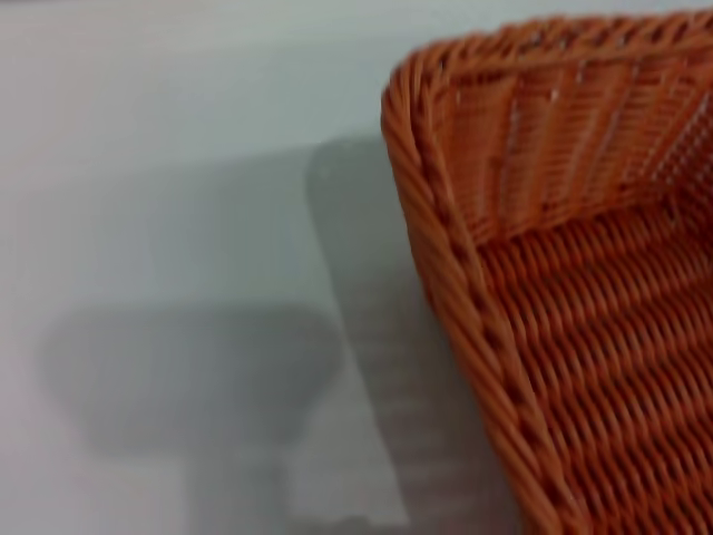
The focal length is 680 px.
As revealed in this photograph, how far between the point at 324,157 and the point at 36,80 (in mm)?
162

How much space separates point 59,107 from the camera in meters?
0.367

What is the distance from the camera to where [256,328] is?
324 millimetres

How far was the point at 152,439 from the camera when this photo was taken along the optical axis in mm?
293

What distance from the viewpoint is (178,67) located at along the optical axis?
1.291 feet

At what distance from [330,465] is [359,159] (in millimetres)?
170

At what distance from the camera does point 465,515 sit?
300 millimetres

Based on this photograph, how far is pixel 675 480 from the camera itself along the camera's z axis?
299 mm

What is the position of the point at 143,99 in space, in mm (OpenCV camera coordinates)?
(-114, -95, 379)

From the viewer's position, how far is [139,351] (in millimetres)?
310

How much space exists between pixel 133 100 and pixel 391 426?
0.225m

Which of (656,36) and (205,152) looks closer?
(656,36)

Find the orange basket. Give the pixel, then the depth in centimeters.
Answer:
[579, 279], 34.1 centimeters

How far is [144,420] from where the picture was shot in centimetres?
29.6

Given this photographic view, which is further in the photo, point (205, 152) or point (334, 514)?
point (205, 152)

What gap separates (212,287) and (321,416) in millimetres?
83

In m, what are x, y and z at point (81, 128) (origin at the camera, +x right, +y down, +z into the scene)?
(-0.142, -0.075, 0.363)
